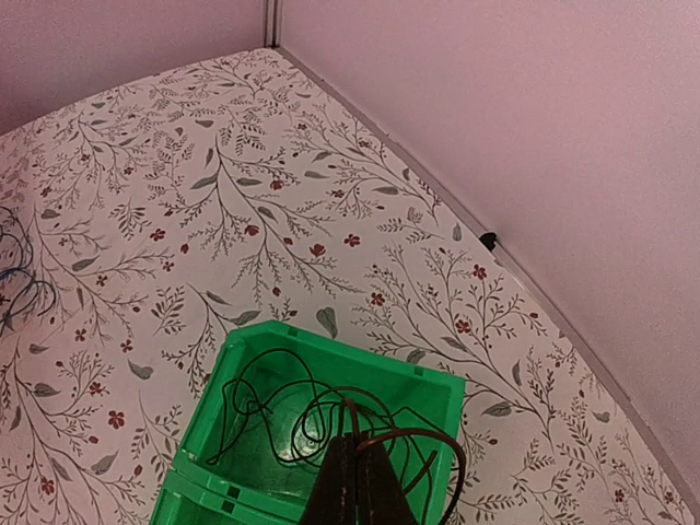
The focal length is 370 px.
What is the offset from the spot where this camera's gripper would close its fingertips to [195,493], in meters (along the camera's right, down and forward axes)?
(-0.094, 0.085, 0.083)

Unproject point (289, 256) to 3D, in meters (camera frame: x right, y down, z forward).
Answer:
(-0.063, -0.003, 0.376)

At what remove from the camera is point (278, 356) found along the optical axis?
266 mm

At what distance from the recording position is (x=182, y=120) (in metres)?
0.487

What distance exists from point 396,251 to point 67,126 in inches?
21.78

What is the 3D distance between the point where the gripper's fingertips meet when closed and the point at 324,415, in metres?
0.206

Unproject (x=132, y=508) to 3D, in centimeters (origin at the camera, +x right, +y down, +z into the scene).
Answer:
(-17.2, 19.5, 21.3)

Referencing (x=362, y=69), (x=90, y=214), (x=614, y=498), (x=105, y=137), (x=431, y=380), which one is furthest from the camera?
(x=362, y=69)

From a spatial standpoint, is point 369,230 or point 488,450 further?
point 369,230

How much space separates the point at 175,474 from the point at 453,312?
28.9 cm

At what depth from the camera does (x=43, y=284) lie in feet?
1.000

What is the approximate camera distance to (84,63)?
500 millimetres

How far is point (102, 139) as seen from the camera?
1.460 feet

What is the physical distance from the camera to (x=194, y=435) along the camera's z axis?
0.740 feet

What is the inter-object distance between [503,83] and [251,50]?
1.911 ft

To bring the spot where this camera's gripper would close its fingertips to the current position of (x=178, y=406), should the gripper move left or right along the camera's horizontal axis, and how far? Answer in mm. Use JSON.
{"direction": "left", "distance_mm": 145}

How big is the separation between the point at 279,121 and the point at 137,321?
0.341 metres

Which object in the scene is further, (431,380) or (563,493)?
(563,493)

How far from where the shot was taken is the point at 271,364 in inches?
10.97

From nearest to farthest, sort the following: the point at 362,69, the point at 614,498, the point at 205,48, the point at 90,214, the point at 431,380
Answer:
the point at 431,380 < the point at 614,498 < the point at 90,214 < the point at 362,69 < the point at 205,48

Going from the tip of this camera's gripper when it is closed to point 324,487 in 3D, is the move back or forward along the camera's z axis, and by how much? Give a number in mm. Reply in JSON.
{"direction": "back", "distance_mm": 26}

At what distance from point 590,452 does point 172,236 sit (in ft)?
1.611

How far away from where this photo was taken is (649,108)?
0.233 meters

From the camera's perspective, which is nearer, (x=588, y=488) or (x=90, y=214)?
(x=588, y=488)

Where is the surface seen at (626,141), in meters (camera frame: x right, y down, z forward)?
(0.250, -0.108, 0.264)

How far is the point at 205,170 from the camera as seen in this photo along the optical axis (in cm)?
43.1

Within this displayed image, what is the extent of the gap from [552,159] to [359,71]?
1.115 ft
